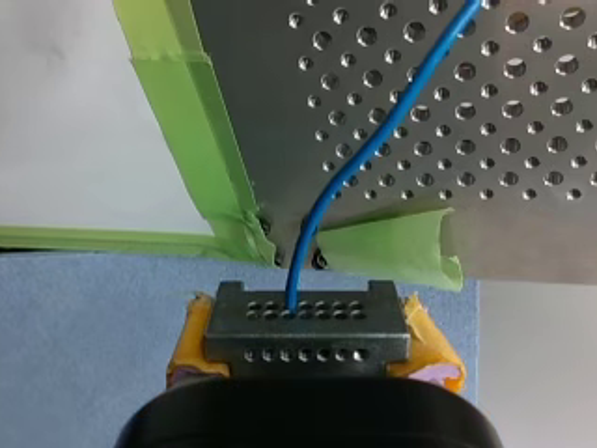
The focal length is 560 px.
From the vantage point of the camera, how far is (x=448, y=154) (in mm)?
283

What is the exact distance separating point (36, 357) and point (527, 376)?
0.452m

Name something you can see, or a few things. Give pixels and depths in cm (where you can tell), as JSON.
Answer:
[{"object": "blue mat", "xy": [38, 327], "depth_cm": 48.9}, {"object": "green tape", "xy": [180, 112], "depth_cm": 30.8}, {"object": "blue cable", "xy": [364, 154]}, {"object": "table", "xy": [553, 112], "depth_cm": 25.5}]

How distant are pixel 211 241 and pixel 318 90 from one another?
156mm

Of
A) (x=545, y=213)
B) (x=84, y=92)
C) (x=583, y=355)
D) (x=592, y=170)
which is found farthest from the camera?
(x=583, y=355)

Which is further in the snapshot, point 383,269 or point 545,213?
point 383,269

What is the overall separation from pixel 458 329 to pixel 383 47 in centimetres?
25.5

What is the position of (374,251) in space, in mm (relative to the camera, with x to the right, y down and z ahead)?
(45, 16, 331)

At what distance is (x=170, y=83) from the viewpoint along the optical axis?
0.295m

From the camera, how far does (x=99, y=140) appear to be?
13.47 inches

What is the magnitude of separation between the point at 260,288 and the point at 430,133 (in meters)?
0.209

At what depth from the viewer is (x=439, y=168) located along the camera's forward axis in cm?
29.1

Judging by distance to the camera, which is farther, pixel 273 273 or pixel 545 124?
pixel 273 273

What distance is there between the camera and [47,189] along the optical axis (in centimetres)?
39.2

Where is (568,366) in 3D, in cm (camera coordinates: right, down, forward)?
(24.1, 12.8, 50.2)

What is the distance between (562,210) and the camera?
291 millimetres

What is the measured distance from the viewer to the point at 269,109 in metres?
0.291

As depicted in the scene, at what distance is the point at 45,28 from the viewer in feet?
0.961
